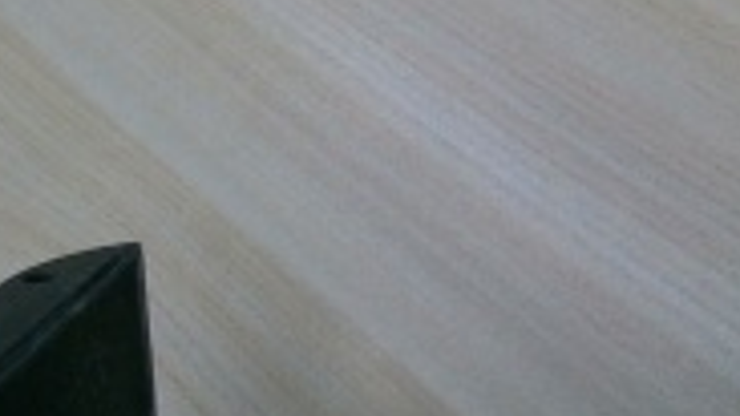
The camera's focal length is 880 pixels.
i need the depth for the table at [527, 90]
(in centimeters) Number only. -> 14.3
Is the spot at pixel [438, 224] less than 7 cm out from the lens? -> no
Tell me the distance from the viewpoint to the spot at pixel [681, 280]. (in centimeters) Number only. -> 12.4
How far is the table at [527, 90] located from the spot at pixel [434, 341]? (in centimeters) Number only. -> 4.5
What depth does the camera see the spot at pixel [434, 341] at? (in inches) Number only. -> 5.0
